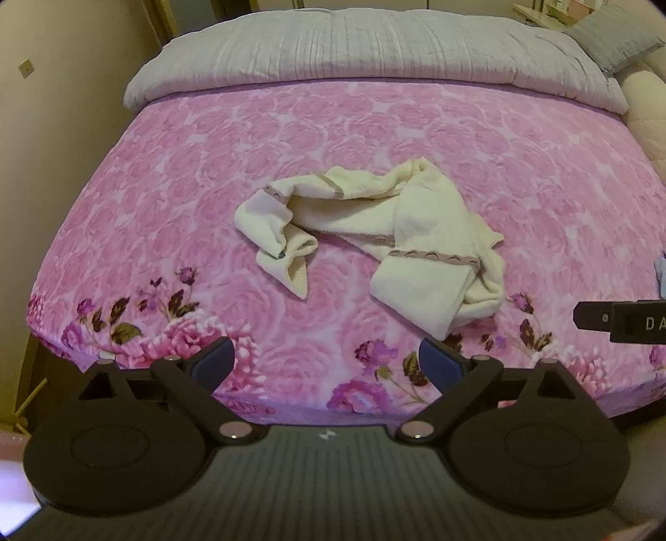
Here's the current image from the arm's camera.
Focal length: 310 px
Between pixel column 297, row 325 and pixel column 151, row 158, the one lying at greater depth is pixel column 151, row 158.
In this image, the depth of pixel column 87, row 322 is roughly 0.515 m.
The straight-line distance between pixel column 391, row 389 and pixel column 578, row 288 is 0.412 m.
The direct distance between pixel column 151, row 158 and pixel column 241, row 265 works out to 0.544 m.
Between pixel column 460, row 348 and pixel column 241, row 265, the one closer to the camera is pixel column 460, row 348.
